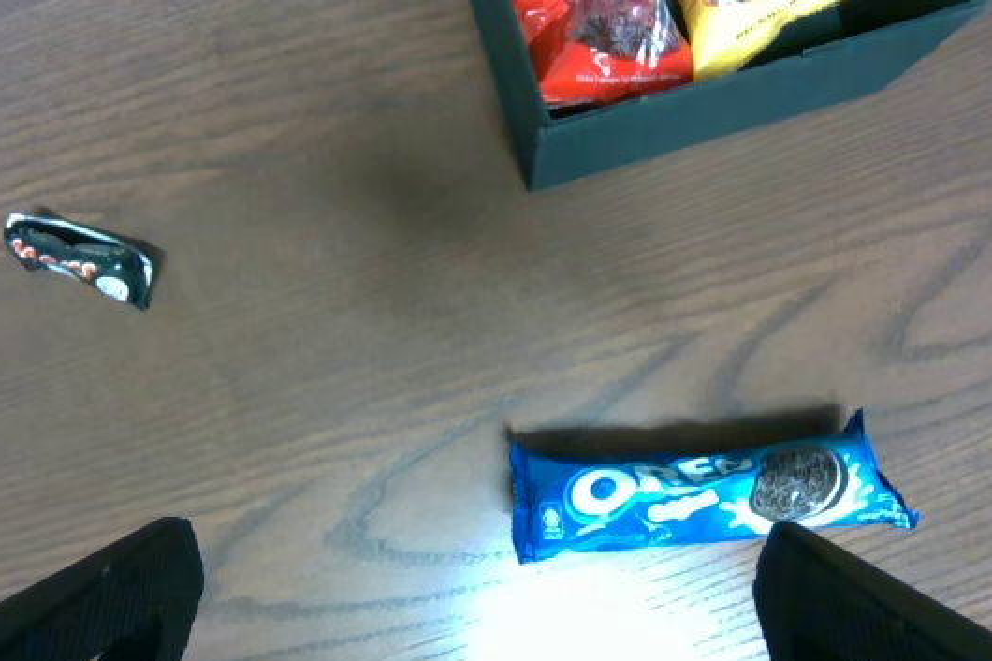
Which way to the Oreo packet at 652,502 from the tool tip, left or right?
right

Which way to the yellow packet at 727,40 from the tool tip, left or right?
right

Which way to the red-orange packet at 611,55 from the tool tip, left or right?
right

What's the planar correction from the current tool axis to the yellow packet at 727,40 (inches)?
right by 4.8; up by 2.9

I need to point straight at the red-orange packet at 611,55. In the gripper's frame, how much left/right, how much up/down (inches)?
right by 2.5; up by 2.6

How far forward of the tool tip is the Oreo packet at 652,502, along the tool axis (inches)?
5.7

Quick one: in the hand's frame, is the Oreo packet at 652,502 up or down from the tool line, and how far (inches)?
down by 4.6

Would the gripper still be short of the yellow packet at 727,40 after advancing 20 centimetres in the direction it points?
yes

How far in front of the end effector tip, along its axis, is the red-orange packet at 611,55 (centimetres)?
24.0

